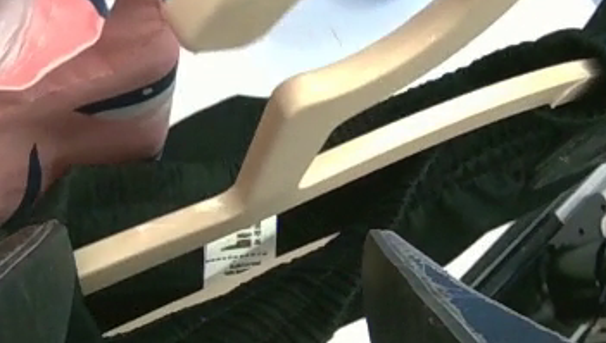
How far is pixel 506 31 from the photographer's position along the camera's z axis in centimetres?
71.7

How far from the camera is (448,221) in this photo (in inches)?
11.96

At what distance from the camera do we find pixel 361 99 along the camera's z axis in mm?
154

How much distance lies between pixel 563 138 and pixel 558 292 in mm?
358

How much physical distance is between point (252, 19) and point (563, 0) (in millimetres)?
736

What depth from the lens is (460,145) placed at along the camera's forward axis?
0.284 m

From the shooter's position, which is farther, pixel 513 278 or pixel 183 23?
pixel 513 278

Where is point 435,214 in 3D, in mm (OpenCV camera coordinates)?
(51, 17, 300)

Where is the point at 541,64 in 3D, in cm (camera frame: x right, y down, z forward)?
(8.3, -3.8, 27.1)

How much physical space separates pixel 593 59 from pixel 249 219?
14.9 cm

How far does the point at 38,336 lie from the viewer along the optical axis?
12.5cm

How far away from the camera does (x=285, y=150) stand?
161 millimetres

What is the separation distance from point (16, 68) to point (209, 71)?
1.431 feet

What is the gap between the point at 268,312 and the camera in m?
0.228

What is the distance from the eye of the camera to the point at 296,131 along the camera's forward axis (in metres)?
0.155

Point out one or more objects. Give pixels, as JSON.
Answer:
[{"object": "wooden hanger", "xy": [306, 107]}]
